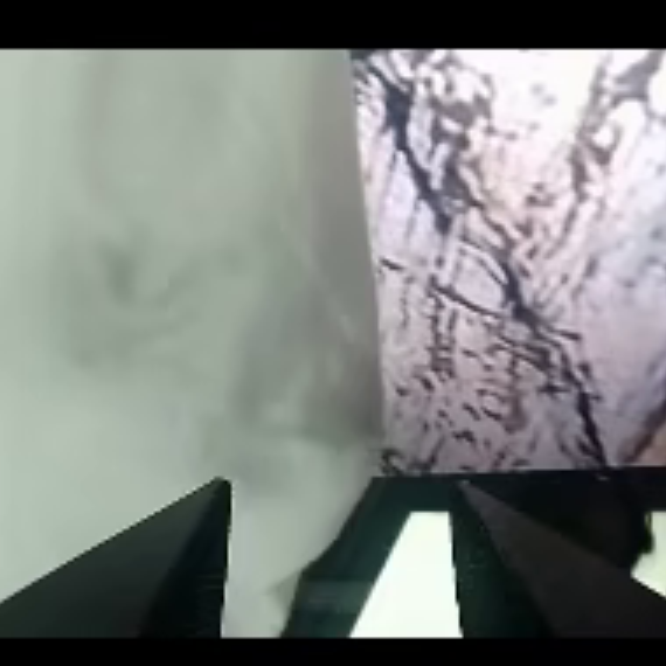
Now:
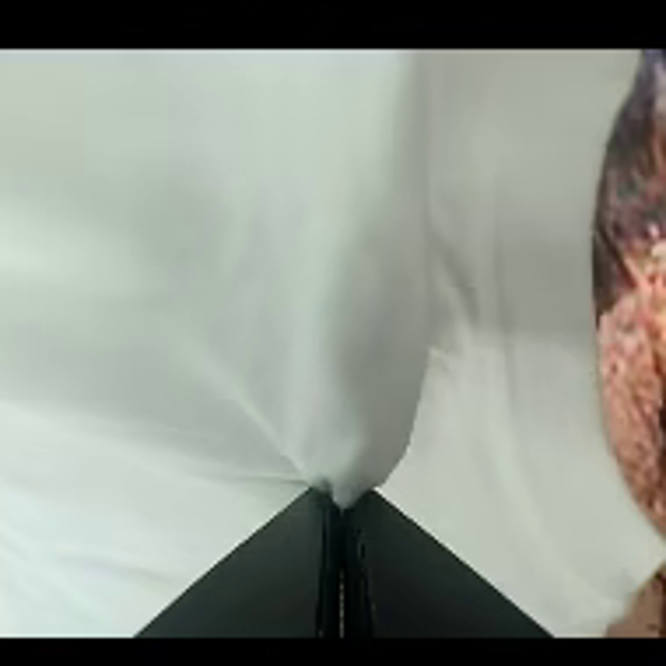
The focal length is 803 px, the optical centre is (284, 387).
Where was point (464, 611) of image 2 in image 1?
on the gripper
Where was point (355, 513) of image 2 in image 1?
on the gripper
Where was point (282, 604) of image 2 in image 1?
on the gripper
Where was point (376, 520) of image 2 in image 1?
on the gripper
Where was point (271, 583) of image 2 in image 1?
on the gripper
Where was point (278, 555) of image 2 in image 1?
on the gripper
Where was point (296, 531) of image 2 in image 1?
on the gripper
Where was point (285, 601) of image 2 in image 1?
on the gripper
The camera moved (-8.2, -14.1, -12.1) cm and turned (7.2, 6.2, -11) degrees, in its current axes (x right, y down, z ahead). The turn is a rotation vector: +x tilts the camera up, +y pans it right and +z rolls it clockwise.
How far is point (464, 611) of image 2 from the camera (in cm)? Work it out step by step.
Same point in image 1: it moves with the camera, so can't triangulate
Estimated depth ≈ 10.7 cm
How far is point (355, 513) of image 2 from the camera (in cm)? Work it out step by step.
Same point in image 1: it moves with the camera, so can't triangulate
Estimated depth ≈ 14.7 cm
